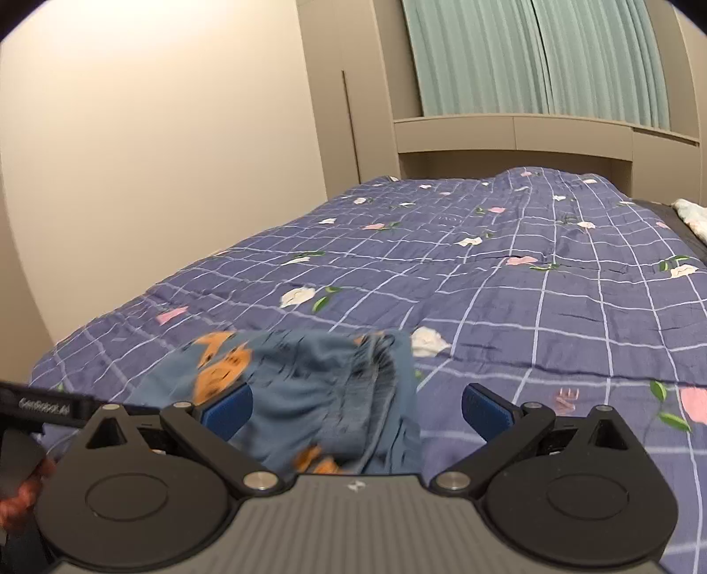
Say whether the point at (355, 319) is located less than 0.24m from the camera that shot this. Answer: No.
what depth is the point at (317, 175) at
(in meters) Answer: 2.0
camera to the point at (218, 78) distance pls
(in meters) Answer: 1.3
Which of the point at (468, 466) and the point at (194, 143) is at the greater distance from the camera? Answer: point at (194, 143)
